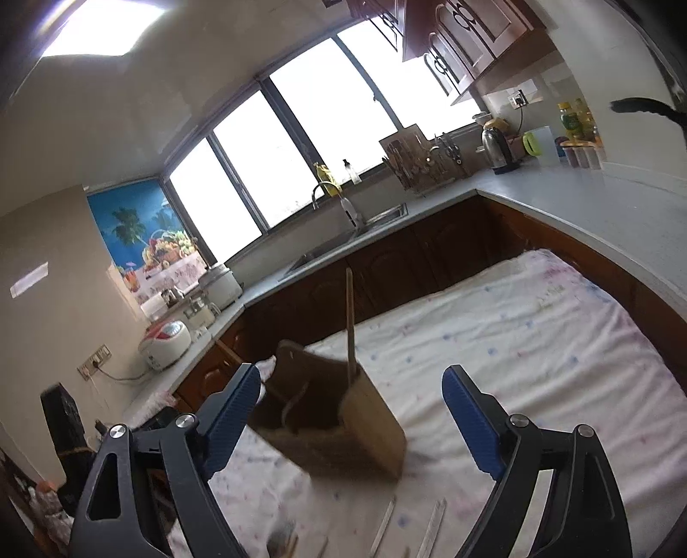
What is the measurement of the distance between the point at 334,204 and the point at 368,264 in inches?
27.47

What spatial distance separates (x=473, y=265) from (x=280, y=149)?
5.301ft

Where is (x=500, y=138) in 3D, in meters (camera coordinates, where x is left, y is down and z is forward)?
(-0.694, -0.705, 0.905)

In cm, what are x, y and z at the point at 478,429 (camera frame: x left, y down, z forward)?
(-4.4, 4.6, 7.2)

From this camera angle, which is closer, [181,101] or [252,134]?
[181,101]

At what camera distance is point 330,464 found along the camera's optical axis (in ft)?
0.880

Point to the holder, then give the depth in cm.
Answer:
(344,429), 21.8 cm

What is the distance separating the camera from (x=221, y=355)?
49.07 inches

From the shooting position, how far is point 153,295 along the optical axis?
160.6 centimetres

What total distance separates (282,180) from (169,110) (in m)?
1.113

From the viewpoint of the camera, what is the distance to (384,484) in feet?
0.825

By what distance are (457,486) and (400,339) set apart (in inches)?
12.21

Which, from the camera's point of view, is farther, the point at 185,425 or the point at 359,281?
the point at 359,281

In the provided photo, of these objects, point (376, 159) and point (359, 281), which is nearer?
point (359, 281)

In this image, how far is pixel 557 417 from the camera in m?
0.195

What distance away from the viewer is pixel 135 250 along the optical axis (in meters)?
1.536

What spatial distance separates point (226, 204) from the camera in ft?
6.718

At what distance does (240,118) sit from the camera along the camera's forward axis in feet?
5.554
